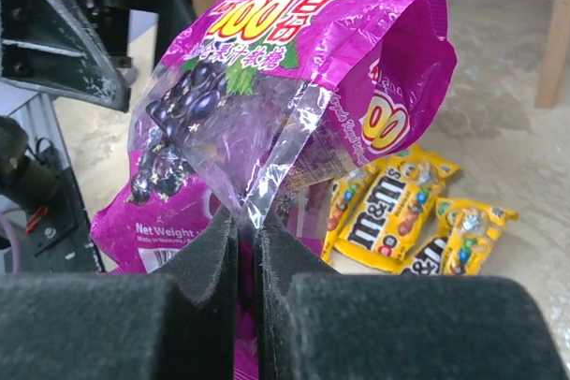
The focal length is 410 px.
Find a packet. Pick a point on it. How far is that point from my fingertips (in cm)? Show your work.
Where the fingertips would meet: pixel (246, 203), depth ≈ 15.0 cm
Packet: pixel (379, 234), depth ≈ 35.6 cm
Forward = object depth - fingertip depth = 35.6 - 15.0 = 20.6 cm
Right of the fingertips ≈ 11.4 cm
Down from the fingertips ≈ 4.8 cm
Total distance = √(forward² + right² + down²) = √(20.6² + 11.4² + 4.8²) = 24.0 cm
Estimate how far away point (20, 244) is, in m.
0.556
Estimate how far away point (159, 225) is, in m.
0.163
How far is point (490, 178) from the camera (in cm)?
36.1
